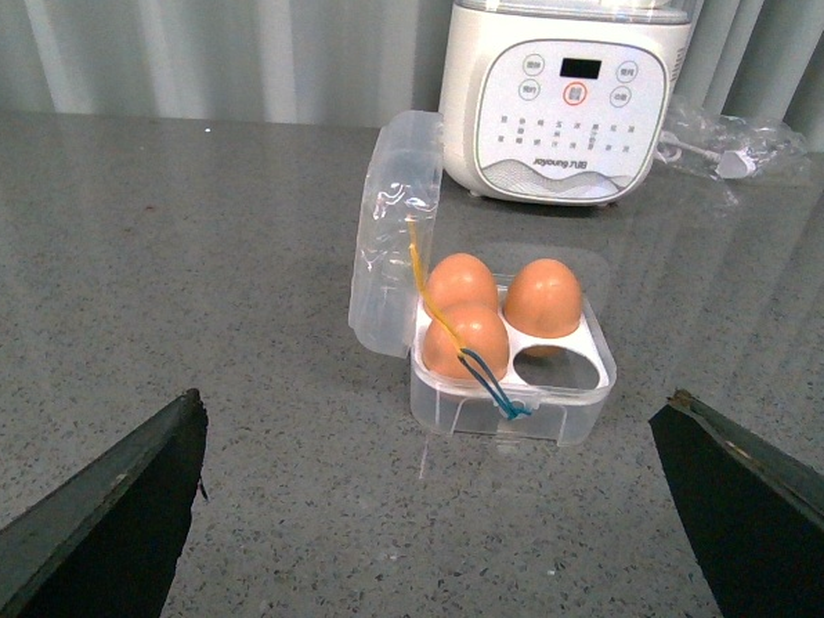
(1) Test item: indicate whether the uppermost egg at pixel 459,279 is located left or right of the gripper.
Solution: right
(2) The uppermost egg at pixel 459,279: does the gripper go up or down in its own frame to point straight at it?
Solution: down
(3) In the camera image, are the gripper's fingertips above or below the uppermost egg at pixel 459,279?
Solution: below
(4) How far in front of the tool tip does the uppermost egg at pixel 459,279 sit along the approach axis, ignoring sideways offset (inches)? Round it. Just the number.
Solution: 7
